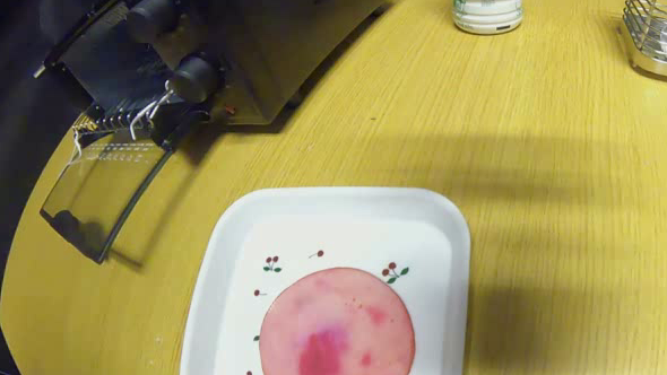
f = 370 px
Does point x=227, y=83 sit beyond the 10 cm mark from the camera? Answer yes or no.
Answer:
Yes
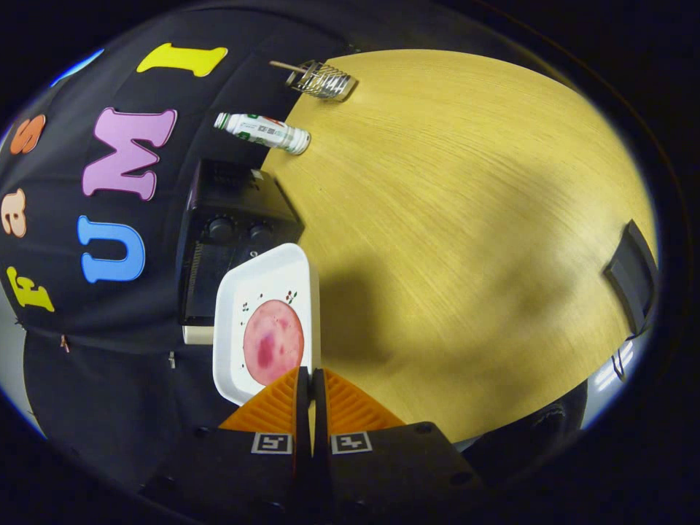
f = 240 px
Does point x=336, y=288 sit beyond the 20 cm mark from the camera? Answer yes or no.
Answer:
Yes
